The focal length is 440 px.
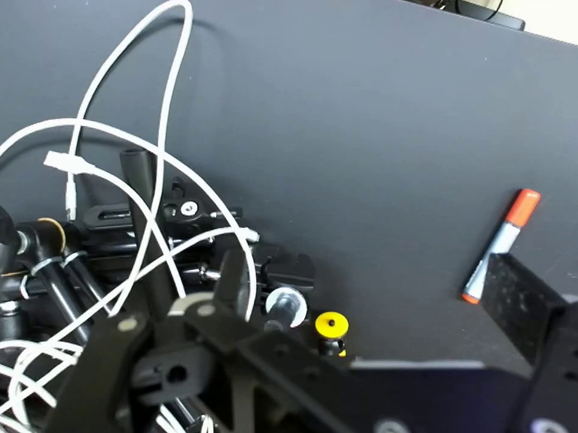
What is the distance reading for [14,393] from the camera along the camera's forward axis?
403 millimetres

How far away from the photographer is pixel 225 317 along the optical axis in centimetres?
11.2

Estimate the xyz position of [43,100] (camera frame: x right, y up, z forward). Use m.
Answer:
(-0.245, 0.117, 0.441)

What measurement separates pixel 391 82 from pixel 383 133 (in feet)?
0.162

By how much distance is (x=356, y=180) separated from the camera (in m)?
0.456

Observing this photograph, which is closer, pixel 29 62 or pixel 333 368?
pixel 333 368

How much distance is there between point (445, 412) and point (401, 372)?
0.52 inches

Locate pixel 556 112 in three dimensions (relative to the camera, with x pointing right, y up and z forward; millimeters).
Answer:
(263, 103, 437)

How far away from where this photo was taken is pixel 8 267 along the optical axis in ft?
1.142

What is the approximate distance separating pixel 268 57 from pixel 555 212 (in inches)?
13.14

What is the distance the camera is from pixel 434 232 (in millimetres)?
469

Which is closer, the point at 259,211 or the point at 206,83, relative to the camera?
the point at 206,83

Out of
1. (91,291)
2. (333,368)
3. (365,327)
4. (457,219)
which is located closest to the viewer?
(333,368)

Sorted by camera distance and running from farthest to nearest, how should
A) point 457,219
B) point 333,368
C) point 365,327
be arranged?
point 365,327, point 457,219, point 333,368

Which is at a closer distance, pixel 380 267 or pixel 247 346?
pixel 247 346

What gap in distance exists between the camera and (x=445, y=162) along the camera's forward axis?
1.477ft

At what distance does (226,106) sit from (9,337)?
324 millimetres

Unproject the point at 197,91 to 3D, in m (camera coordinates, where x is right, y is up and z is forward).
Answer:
(-0.090, 0.124, 0.437)

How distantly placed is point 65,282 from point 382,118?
1.123 feet

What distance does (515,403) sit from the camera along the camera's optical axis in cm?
7.9

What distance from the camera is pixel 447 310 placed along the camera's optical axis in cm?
49.0

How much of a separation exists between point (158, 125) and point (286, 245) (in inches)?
7.14

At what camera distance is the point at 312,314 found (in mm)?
492
